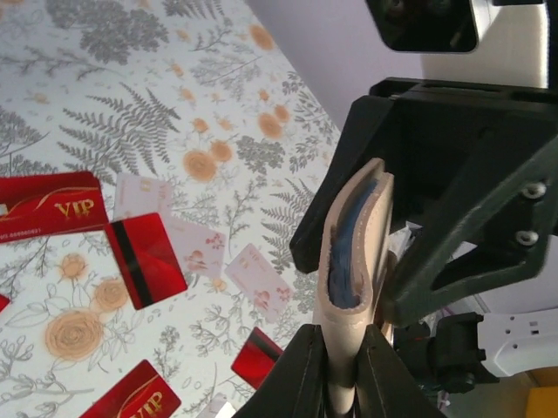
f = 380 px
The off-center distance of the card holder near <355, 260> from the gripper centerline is 3 mm right.
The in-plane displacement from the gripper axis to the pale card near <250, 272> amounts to 102 mm left and 183 mm down.
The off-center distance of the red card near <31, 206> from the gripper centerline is 255 mm left.
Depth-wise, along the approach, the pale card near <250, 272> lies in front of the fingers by 296 mm.
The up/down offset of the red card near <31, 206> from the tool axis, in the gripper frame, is 59 mm down.
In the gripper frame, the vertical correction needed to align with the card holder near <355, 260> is 24 mm up.
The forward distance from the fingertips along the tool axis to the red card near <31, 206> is 207 mm.
